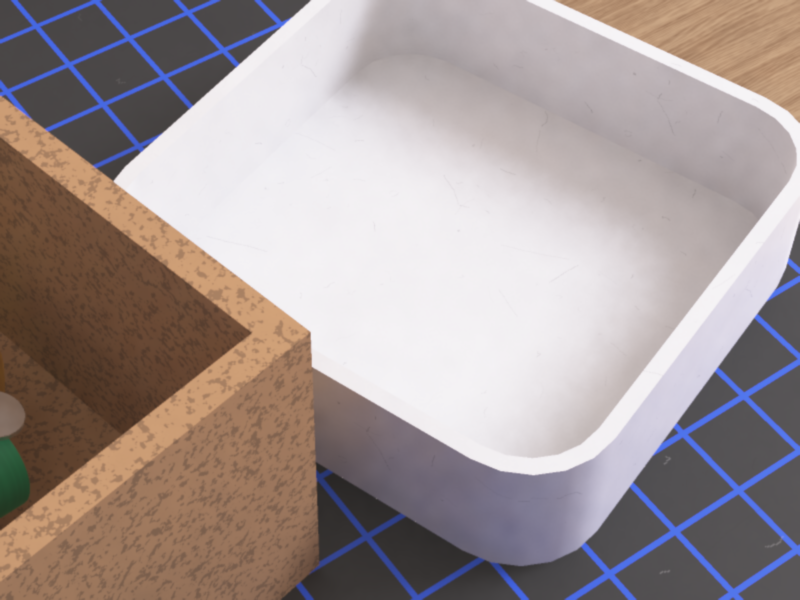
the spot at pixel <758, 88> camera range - 1661 millimetres.
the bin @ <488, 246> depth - 643 millimetres.
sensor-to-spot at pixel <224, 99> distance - 621 millimetres.
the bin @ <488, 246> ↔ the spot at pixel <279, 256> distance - 77 millimetres.
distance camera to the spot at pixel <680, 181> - 666 millimetres.
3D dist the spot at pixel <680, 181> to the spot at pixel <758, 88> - 1034 millimetres.
